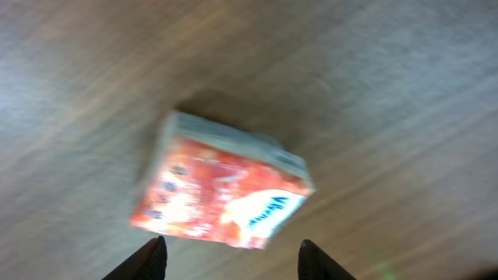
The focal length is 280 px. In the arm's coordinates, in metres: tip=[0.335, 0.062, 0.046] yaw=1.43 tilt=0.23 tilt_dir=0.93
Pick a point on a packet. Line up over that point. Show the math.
Packet: at (228, 184)
Where the gripper would land: (218, 199)
Gap right in the image: about 0.004 m
Gap up in the image: about 0.008 m
Image right, in the arm's axes = (cos(yaw), sin(yaw)) = (cos(1.43), sin(1.43)) = (0.140, 0.990)
Image up, in the arm's axes = (-sin(yaw), cos(yaw)) = (-0.990, 0.140)
Move = gap right * image right + gap up * image up = 0.004 * (0.140, 0.990) + 0.008 * (-0.990, 0.140) = (-0.007, 0.005) m
New position = tip + move = (0.335, 0.062) + (-0.007, 0.005) = (0.328, 0.067) m
Distance to move = sqrt((-0.007)^2 + 0.005^2) = 0.009 m
Already lined up (within 0.02 m)? 0.009 < 0.02, so yes
